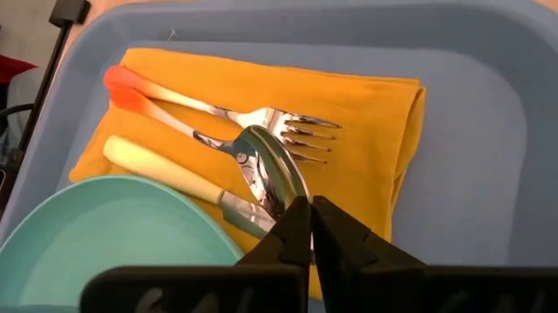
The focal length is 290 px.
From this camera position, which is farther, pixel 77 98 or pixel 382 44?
pixel 77 98

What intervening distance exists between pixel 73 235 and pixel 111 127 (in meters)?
0.083

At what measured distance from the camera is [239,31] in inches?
7.58

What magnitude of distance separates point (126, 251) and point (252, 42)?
16.2cm

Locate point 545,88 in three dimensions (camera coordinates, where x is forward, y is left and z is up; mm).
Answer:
(117, -111, 29)

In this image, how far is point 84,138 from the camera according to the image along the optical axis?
0.241 meters

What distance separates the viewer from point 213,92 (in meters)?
0.189

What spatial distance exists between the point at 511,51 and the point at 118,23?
0.876ft

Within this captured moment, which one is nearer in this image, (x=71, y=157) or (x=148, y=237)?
(x=148, y=237)

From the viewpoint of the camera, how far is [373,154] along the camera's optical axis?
0.132 meters

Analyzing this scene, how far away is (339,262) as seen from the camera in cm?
6.9

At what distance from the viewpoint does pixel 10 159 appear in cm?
27.5

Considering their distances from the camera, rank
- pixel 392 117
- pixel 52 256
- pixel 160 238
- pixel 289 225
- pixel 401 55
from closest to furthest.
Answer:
pixel 289 225 < pixel 392 117 < pixel 401 55 < pixel 160 238 < pixel 52 256

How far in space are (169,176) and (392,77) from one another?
0.477ft

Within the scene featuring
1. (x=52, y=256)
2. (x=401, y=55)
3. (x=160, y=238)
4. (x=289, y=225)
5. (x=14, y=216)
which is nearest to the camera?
(x=289, y=225)

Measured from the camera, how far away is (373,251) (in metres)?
0.063

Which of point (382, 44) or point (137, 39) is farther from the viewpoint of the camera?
point (137, 39)

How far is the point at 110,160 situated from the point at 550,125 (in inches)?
9.86

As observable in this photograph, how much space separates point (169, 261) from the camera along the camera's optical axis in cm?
16.9

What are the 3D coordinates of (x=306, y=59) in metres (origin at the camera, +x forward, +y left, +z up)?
(0.176, -0.017, 0.061)

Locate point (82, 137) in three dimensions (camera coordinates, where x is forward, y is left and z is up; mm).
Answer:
(243, 170, 17)

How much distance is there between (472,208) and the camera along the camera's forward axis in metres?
0.125

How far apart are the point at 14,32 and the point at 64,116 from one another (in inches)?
97.28
